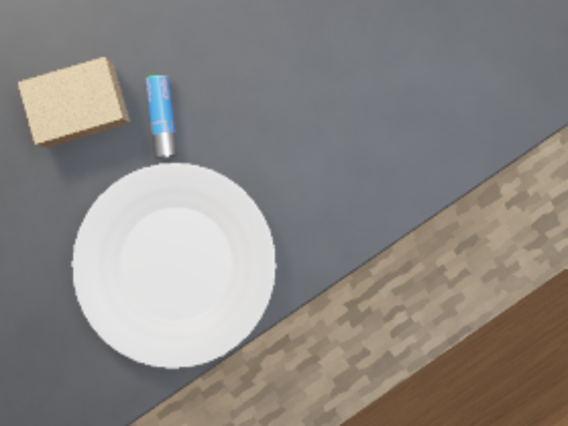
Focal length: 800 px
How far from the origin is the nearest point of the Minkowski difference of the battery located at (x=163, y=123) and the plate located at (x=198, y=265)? 6 mm
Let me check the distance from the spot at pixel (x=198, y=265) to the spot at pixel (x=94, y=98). 156 mm
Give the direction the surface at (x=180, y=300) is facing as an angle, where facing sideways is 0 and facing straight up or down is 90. 90 deg
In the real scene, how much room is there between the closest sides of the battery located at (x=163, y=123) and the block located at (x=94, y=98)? 18 mm
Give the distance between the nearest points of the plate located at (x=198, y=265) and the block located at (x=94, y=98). 40 mm
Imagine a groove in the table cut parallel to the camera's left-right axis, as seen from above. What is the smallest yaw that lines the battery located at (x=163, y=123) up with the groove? 83 deg
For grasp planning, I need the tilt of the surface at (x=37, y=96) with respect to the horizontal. 0 deg
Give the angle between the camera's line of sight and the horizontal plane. 89 deg
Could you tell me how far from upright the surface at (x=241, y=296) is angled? 66 deg
